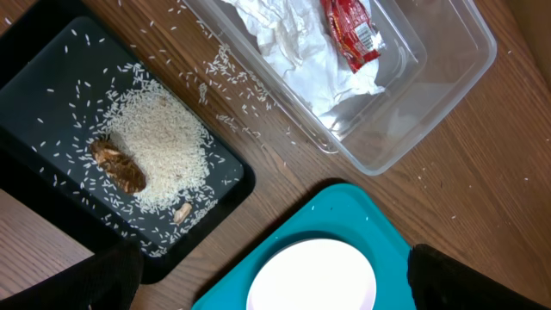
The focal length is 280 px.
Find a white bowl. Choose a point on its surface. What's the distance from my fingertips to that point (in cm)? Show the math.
Where the fingertips would meet: pixel (274, 255), depth ≈ 9.5 cm
White bowl: pixel (316, 276), depth ≈ 39.3 cm
Ahead = object depth − fingertip depth = 39.3 − 9.5 = 29.8 cm
Right of the fingertips ≈ 5.5 cm
Down from the fingertips ≈ 13.6 cm
Straight-line distance = √(ahead² + right² + down²) = √(29.8² + 5.5² + 13.6²) = 33.2 cm
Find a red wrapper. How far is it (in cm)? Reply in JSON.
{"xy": [356, 37], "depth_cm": 31.4}
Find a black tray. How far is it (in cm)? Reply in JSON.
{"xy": [43, 68], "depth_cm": 28.1}
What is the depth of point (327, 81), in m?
0.323
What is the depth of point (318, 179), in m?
0.372
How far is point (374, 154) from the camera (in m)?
0.290
